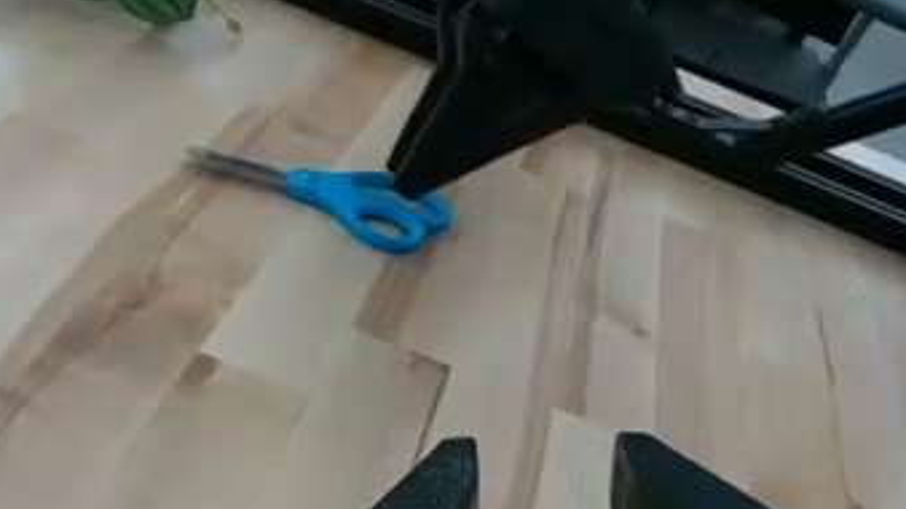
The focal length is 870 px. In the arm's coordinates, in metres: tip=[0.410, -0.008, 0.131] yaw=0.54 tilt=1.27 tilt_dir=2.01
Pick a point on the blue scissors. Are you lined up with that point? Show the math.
Blue scissors: at (390, 221)
Going straight down, the gripper lands: below the picture
Error right in the picture ≈ -0.003 m
Error up in the picture ≈ 0.272 m
Picture right, in the arm's axes = (cos(yaw), sin(yaw)) = (cos(0.54), sin(0.54)) = (0.858, 0.514)
Picture up, in the arm's axes = (-sin(yaw), cos(yaw)) = (-0.514, 0.858)
Move = error right * picture right + error up * picture up = -0.003 * (0.858, 0.514) + 0.272 * (-0.514, 0.858) = (-0.142, 0.232) m
New position = tip + move = (0.410, -0.008) + (-0.142, 0.232) = (0.268, 0.224) m
Length of the move = sqrt((-0.142)^2 + 0.232^2) = 0.272 m
Lined up (within 0.02 m)? 0.272 >= 0.02, so no
